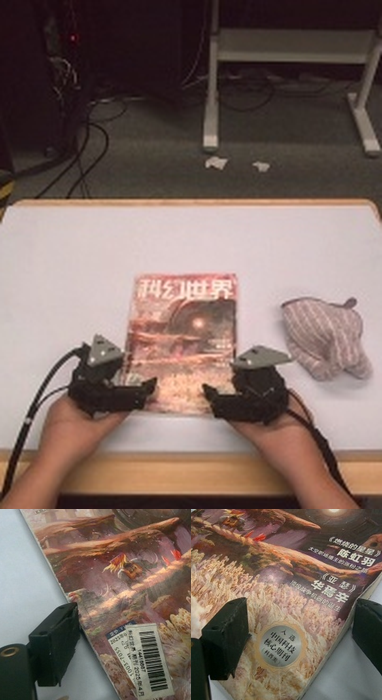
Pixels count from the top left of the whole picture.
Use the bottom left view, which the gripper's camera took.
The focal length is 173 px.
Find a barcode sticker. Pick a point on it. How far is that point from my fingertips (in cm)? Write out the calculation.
Where the fingertips would meet: pixel (134, 616), depth: about 11.4 cm
Barcode sticker: pixel (153, 660), depth: about 8.7 cm
Forward = object depth - fingertip depth = 8.7 - 11.4 = -2.7 cm
Right of the fingertips: about 0.7 cm
Down from the fingertips: about 2.1 cm
Total distance = sqrt(forward^2 + right^2 + down^2) = sqrt((-2.7)^2 + 0.7^2 + 2.1^2) = 3.5 cm
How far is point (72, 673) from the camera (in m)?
0.09
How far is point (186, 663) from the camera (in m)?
0.09
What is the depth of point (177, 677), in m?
0.08
